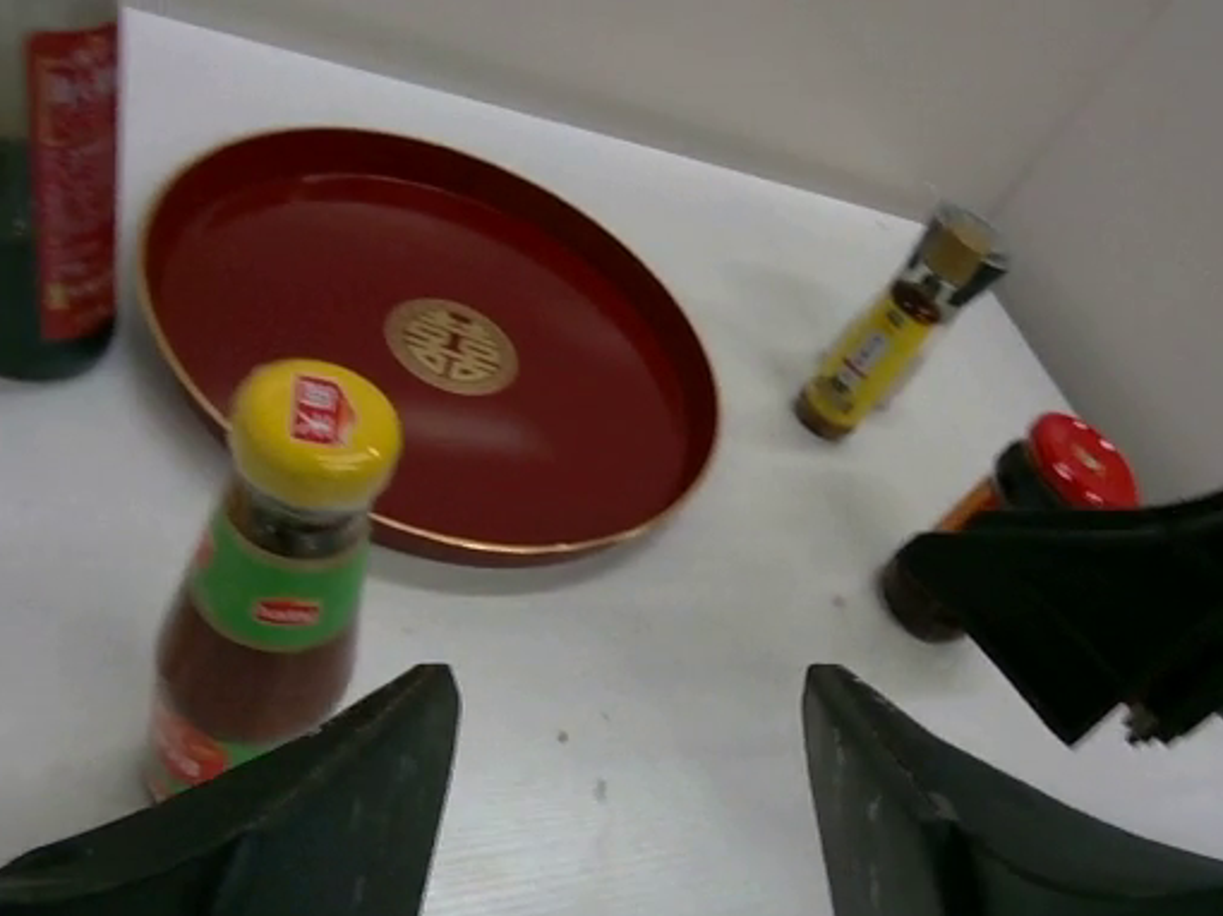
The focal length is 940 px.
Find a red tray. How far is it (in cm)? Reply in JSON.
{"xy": [538, 363], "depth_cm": 52.0}
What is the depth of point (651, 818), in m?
0.395
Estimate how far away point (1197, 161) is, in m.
0.773
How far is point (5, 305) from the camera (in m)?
0.345
